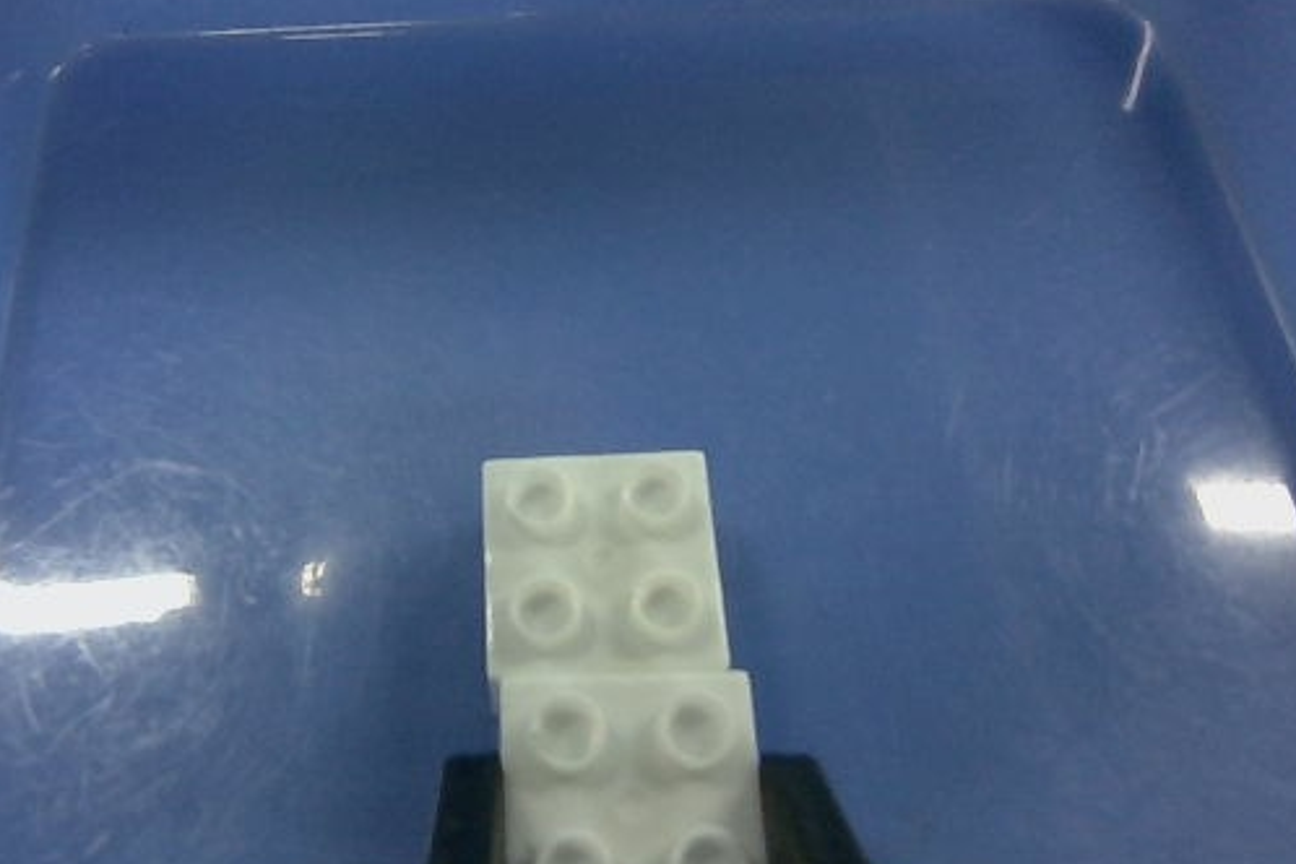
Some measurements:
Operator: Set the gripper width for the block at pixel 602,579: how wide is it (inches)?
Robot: 1.2 in
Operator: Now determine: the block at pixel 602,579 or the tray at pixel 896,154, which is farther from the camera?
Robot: The tray
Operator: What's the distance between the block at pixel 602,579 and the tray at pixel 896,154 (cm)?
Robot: 11.1 cm
